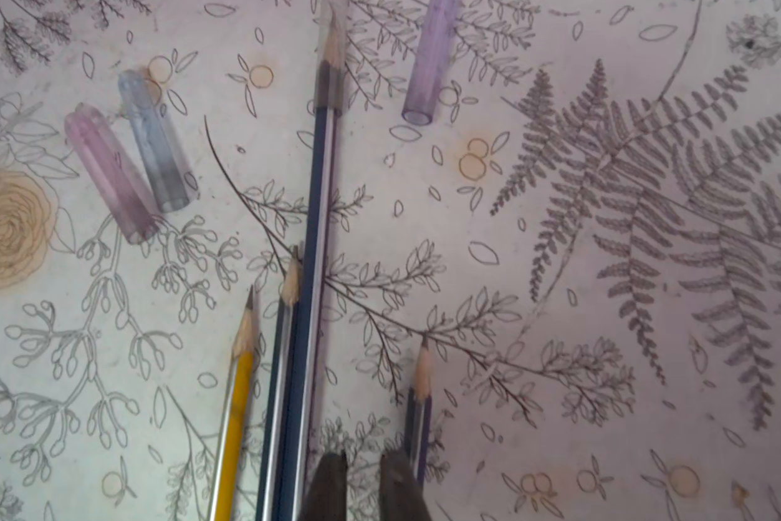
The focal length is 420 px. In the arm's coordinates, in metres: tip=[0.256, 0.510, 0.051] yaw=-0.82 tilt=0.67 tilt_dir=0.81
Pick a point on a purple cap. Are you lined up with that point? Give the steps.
Purple cap: at (431, 65)
Going straight down, the gripper lands at: (367, 444)
Gap right in the image ≈ 0.022 m
Gap up in the image ≈ 0.110 m
Image right, in the arm's axes = (cos(yaw), sin(yaw)) = (cos(-0.82), sin(-0.82)) = (0.682, -0.731)
Image up, in the arm's axes = (-sin(yaw), cos(yaw)) = (0.731, 0.682)
Move = gap right * image right + gap up * image up = 0.022 * (0.682, -0.731) + 0.110 * (0.731, 0.682) = (0.095, 0.059) m
New position = tip + move = (0.256, 0.510) + (0.095, 0.059) = (0.351, 0.569) m
Distance to move = sqrt(0.095^2 + 0.059^2) = 0.112 m
Lined up (within 0.02 m)? 0.112 >= 0.02, so no
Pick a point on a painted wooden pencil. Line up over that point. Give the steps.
Painted wooden pencil: at (248, 333)
Going straight down, the gripper lands at: (367, 444)
Gap right in the image ≈ -0.036 m
Gap up in the image ≈ 0.031 m
Image right, in the arm's axes = (cos(yaw), sin(yaw)) = (cos(-0.82), sin(-0.82)) = (0.682, -0.731)
Image up, in the arm's axes = (-sin(yaw), cos(yaw)) = (0.731, 0.682)
Move = gap right * image right + gap up * image up = -0.036 * (0.682, -0.731) + 0.031 * (0.731, 0.682) = (-0.002, 0.047) m
New position = tip + move = (0.256, 0.510) + (-0.002, 0.047) = (0.254, 0.557) m
Distance to move = sqrt((-0.002)^2 + 0.047^2) = 0.047 m
Already lined up (within 0.02 m)? 0.047 >= 0.02, so no
